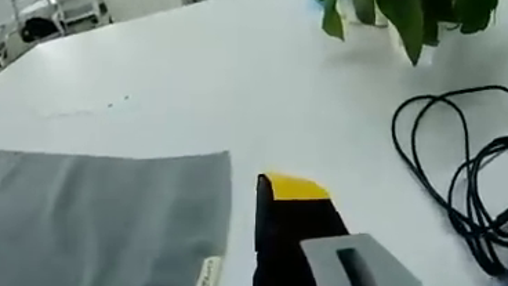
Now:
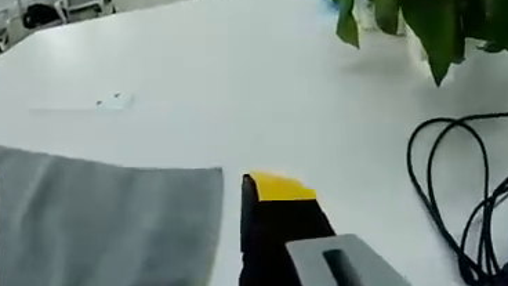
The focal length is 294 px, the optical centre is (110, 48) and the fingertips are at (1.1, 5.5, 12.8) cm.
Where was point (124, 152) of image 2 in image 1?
[138, 147]
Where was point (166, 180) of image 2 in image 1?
[179, 167]
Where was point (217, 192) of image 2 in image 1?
[226, 173]
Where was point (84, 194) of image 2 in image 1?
[106, 186]
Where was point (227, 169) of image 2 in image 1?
[232, 152]
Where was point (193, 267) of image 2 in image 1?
[211, 241]
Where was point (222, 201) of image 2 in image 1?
[231, 180]
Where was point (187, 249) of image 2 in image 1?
[204, 224]
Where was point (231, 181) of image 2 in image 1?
[237, 163]
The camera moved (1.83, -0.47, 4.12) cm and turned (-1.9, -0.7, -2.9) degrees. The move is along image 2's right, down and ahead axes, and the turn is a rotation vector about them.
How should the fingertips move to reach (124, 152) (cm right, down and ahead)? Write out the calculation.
In image 1: (138, 147)
Lens distortion: small
Corrected for the turn = (138, 147) rotated by (1.9, 0.7, 2.9) degrees = (137, 138)
Shift in y = 138 - 152 = -14 px
Pixels from centre = 138 - 48 = 90 px
Depth = (focal length · move down - pixels from centre · move ahead) / shift = (294 · (-0.47) - 90 · 4.12) / (-14) = (-138.18 - 370.8) / (-14) = -508.98 / (-14) = 36.4 cm
Right of the camera ≈ 1.8 cm
Down from the camera ≈ 13.6 cm
From the fingertips = (right, down, depth) - fingertips = (1.8, 13.6, 36.4) - (1.1, 5.5, 12.8) = (0.7, 8.1, 23.6) cm
If I closed now, would that point be between the fingertips? no
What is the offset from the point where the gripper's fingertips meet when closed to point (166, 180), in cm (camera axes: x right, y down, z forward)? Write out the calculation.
In image 1: (179, 167)
Lens distortion: noticeable, but triangulation still works here
Corrected for the turn = (179, 167) rotated by (1.9, 0.7, 2.9) degrees = (176, 159)
Shift in y = 159 - 180 = -21 px
Pixels from centre = 159 - 48 = 111 px
Depth = (focal length · move down - pixels from centre · move ahead) / shift = (294 · (-0.47) - 111 · 4.12) / (-21) = (-138.18 - 457.32) / (-21) = -595.5 / (-21) = 28.4 cm
Right of the camera ≈ 5.8 cm
Down from the camera ≈ 13.9 cm
From the fingertips = (right, down, depth) - fingertips = (5.8, 13.9, 28.4) - (1.1, 5.5, 12.8) = (4.7, 8.4, 15.6) cm
If I closed now, would that point be between the fingertips? no
